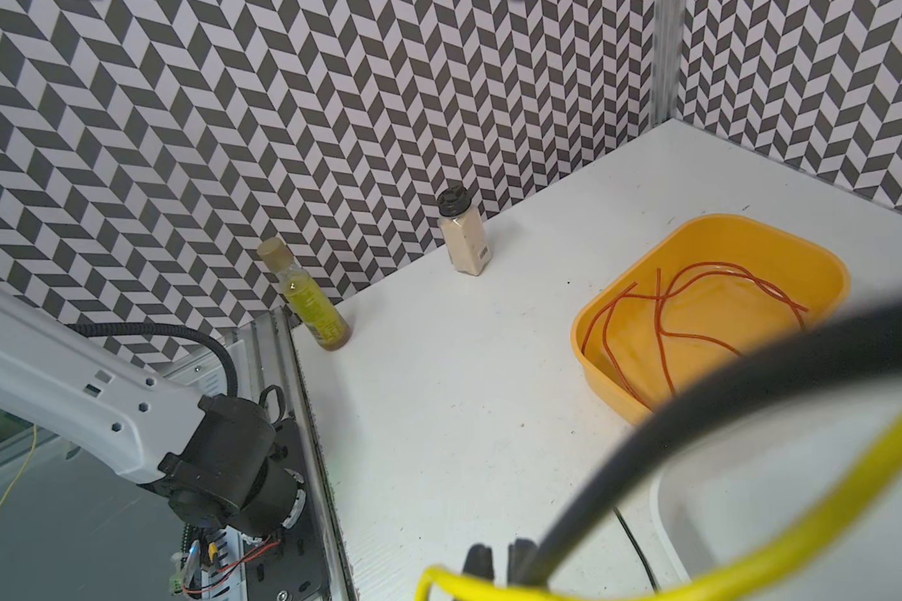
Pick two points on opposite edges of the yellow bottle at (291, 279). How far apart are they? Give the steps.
Physical span ≈ 17.3 cm
Edges: (262, 240), (341, 346)
Apparent span = sqrt((341 - 262)^2 + (346 - 240)^2) = 132 px
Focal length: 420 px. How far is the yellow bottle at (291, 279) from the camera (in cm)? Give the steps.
Depth = focal length * physical span / apparent span = 420 * 17.3 / 132 = 55.0 cm
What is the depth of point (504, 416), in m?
0.472
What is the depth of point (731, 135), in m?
0.687
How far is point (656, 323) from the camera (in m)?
0.495
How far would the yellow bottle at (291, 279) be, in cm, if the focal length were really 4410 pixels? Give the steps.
Depth = focal length * physical span / apparent span = 4410 * 17.3 / 132 = 578.0 cm
